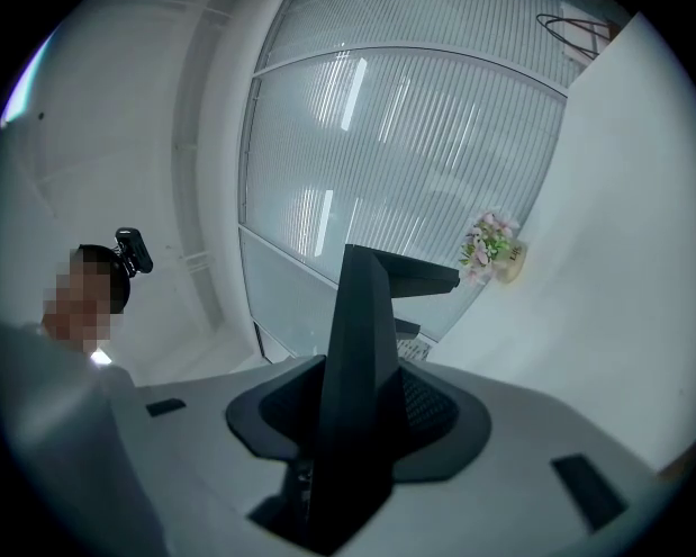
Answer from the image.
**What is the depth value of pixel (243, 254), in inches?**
About 50.0 in.

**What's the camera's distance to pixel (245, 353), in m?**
About 2.319 m.

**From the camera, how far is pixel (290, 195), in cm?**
About 80.8 cm.

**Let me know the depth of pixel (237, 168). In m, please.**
About 0.921 m.

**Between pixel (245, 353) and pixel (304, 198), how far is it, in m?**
About 2.591 m.

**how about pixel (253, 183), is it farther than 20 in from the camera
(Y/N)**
Y.

